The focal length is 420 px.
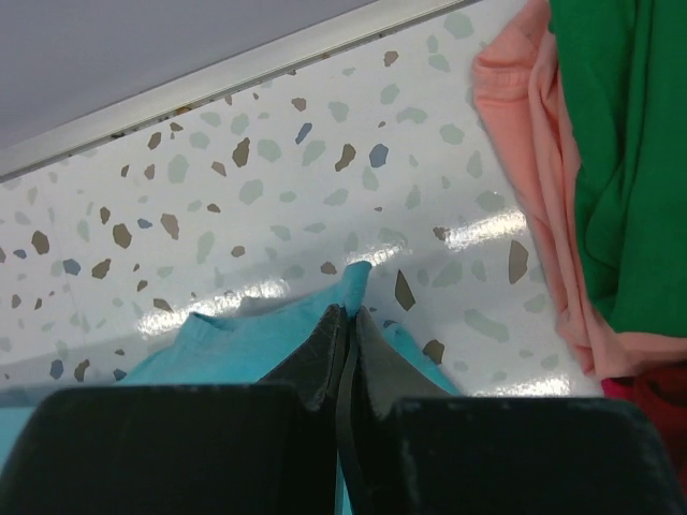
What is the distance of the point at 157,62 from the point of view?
289 millimetres

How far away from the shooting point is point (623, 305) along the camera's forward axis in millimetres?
199

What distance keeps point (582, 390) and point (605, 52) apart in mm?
194

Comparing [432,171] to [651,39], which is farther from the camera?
[432,171]

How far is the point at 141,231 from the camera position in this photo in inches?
12.17

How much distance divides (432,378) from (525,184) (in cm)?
13.6

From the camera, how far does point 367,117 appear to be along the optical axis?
27.9 cm

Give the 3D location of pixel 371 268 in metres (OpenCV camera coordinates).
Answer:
(0.013, 0.003, 0.283)

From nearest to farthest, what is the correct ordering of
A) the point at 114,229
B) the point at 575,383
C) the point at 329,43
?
the point at 575,383, the point at 329,43, the point at 114,229

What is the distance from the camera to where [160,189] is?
305 millimetres

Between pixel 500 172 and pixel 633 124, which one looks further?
pixel 500 172

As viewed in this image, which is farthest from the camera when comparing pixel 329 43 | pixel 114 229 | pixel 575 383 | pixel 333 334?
pixel 114 229

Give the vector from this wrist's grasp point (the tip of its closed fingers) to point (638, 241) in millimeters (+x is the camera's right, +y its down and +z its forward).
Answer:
(136, -28, 47)

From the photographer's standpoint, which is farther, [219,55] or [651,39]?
[219,55]

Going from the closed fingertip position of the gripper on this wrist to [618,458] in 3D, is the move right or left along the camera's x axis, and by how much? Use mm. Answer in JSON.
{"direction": "right", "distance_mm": 21}

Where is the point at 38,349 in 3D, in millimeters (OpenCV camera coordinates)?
(-246, 67, 327)

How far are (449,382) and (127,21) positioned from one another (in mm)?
295

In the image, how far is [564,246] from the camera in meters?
0.238

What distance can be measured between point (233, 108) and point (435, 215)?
0.158 meters

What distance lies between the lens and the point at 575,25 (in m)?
0.199

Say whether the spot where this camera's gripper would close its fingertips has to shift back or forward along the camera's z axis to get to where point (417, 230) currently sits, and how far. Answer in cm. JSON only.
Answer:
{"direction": "forward", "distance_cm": 12.8}

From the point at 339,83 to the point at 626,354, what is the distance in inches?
9.50

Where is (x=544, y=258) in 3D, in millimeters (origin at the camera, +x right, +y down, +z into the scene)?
(119, -4, 260)

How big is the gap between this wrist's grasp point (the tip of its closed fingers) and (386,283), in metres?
0.135

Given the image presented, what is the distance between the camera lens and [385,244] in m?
0.281

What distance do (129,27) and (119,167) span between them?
101 millimetres

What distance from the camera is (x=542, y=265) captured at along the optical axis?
26.4 centimetres
